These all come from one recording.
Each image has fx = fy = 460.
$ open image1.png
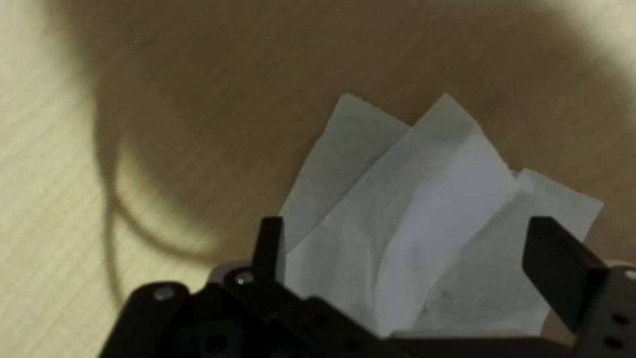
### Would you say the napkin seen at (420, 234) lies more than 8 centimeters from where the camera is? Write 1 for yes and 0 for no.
1

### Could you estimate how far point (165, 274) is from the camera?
22 centimeters.

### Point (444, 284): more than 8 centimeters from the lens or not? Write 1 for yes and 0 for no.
1

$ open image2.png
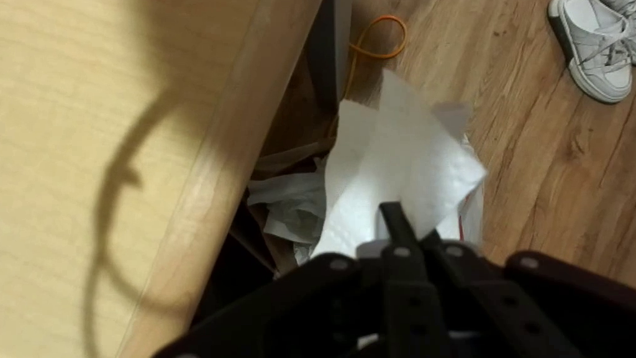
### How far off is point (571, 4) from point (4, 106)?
103 centimeters.

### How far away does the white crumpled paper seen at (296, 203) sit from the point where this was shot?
57 centimeters.

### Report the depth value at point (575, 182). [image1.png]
19 centimeters.

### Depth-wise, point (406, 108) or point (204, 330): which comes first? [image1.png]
Point (204, 330).

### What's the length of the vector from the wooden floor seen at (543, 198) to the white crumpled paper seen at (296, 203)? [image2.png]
68 centimeters.

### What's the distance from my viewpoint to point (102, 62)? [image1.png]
20 centimeters.

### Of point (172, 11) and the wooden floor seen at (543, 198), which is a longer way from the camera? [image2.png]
The wooden floor seen at (543, 198).

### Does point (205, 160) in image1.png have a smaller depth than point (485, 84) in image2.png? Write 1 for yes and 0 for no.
1

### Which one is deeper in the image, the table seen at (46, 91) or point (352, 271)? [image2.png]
The table seen at (46, 91).

